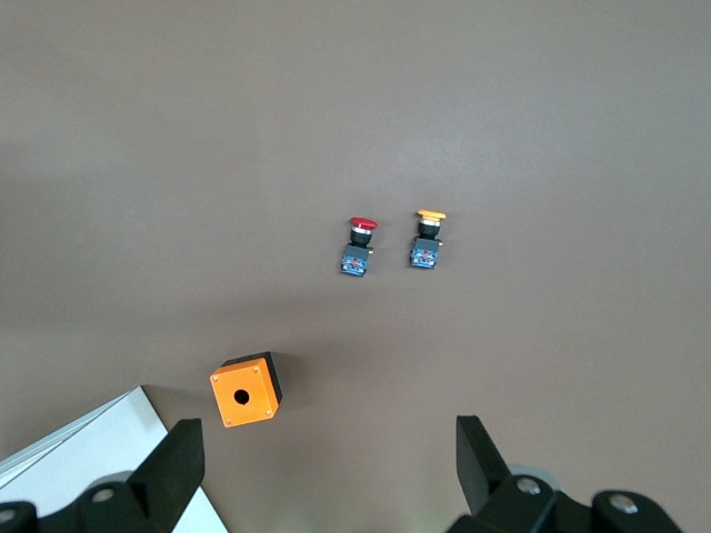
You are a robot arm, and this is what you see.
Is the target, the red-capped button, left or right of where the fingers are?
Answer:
right
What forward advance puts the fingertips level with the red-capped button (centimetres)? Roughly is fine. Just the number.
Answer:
43
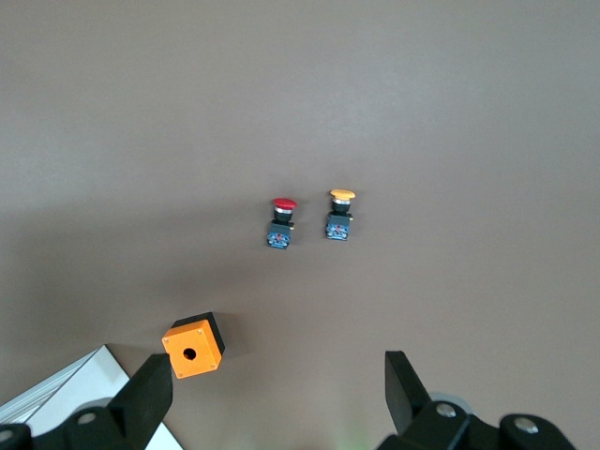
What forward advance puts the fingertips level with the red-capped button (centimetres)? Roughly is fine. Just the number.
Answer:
42
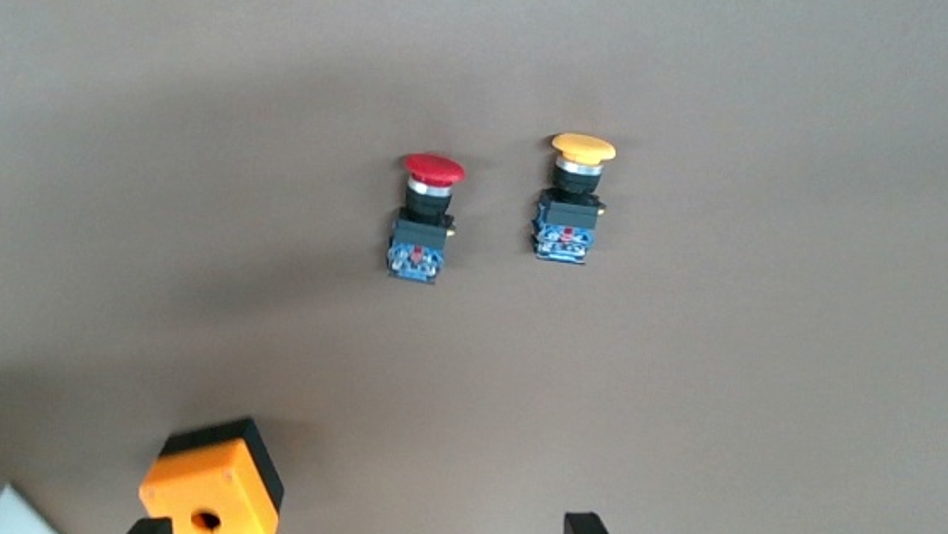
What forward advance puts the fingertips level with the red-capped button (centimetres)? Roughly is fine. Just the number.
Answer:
25
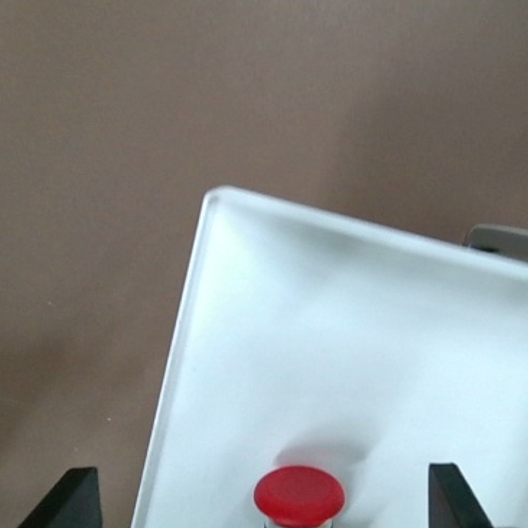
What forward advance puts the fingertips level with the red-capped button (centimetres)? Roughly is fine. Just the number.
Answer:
7
